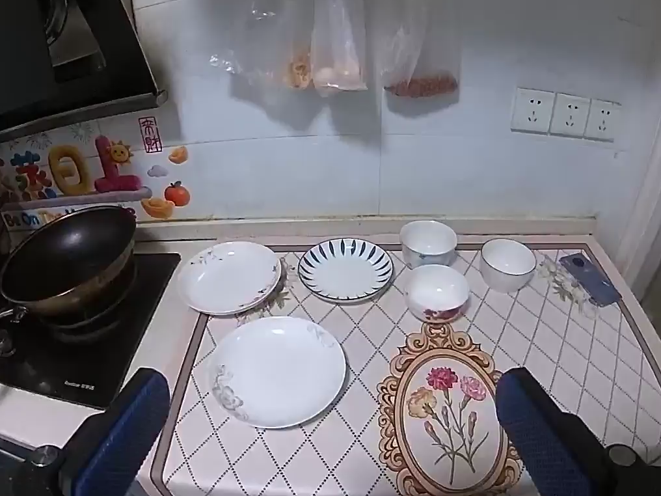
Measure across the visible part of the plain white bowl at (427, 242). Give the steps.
True size ≈ 11.2 cm
Opposite edges: (401, 246), (457, 240)
Size in the image = √((457 - 401)² + (246 - 240)²) = 56 px
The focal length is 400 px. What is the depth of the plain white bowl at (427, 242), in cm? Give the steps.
Depth = focal length × true size / size in the image = 400 × 11.2 / 56 = 80.0 cm
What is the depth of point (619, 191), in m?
0.779
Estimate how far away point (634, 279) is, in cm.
75.7
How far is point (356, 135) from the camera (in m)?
0.743
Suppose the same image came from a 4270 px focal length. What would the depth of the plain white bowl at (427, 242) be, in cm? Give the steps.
Depth = focal length × true size / size in the image = 4270 × 11.2 / 56 = 854.0 cm
